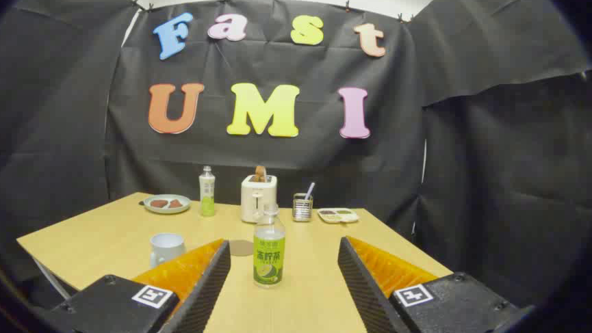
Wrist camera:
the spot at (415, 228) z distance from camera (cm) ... 112.9
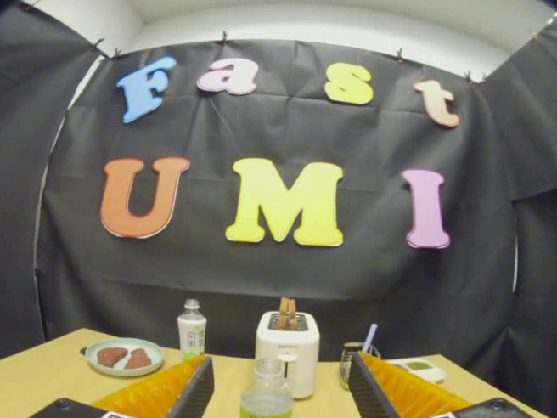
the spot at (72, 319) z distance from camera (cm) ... 67.5
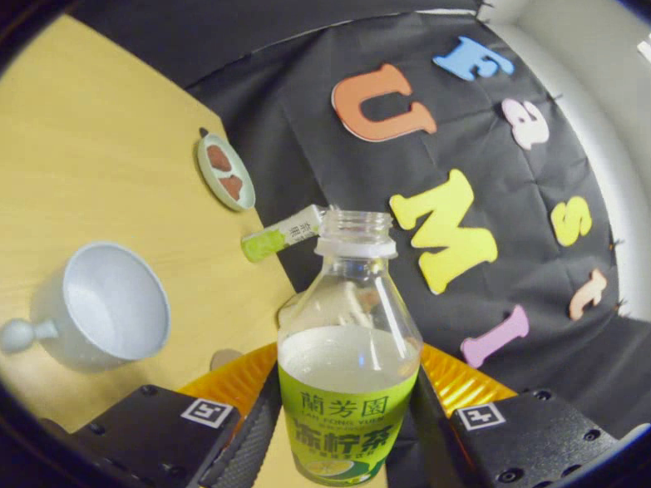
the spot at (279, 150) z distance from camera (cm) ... 72.1
